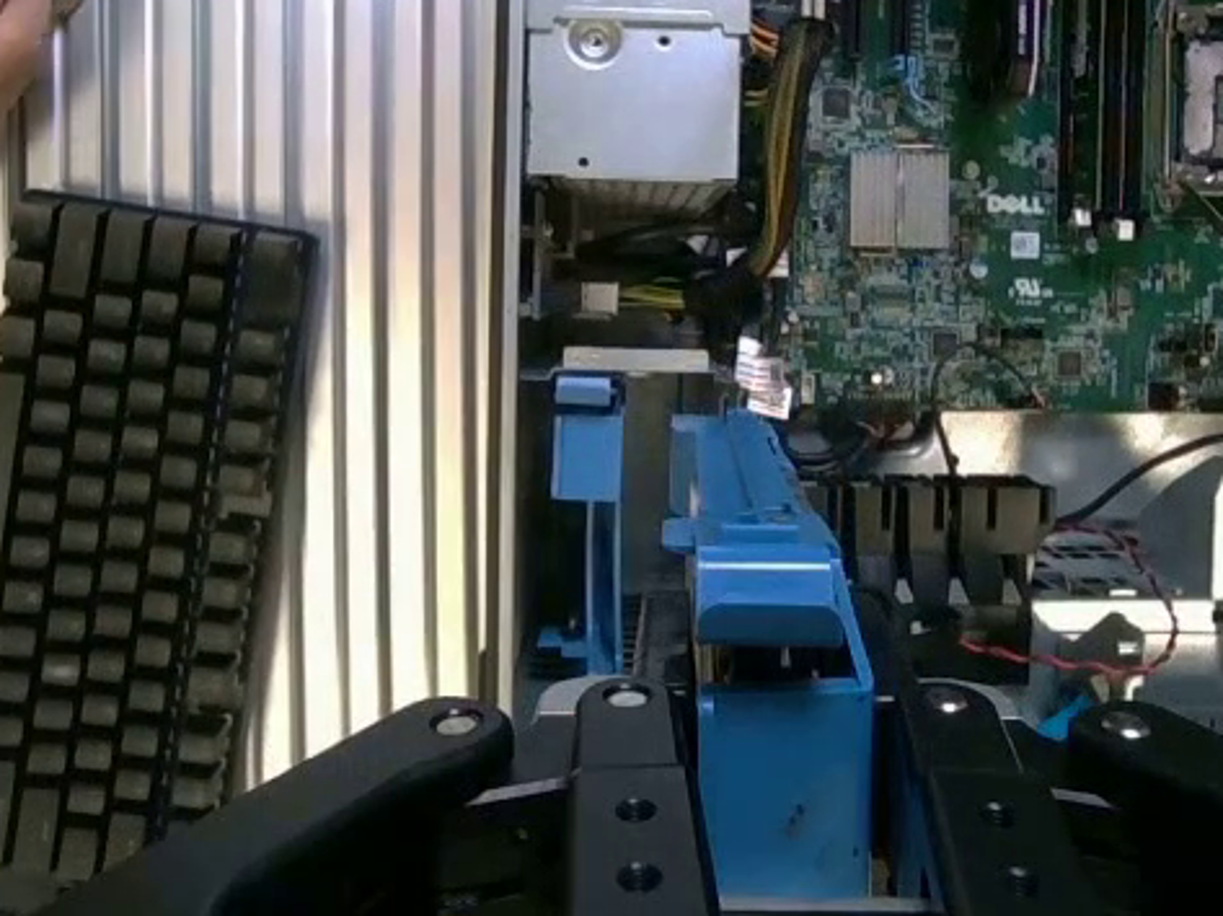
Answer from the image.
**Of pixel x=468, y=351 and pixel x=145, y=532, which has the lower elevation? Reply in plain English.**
It's pixel x=468, y=351.

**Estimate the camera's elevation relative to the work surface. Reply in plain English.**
It's 47.5 cm up.

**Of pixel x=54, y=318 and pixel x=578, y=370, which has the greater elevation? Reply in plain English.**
It's pixel x=578, y=370.

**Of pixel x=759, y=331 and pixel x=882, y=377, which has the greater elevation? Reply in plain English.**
It's pixel x=759, y=331.

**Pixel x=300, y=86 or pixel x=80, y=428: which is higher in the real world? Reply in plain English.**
It's pixel x=80, y=428.

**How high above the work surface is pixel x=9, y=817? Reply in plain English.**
Its height is 3.2 cm.

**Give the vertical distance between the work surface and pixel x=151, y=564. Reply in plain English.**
It's 3.8 cm up.

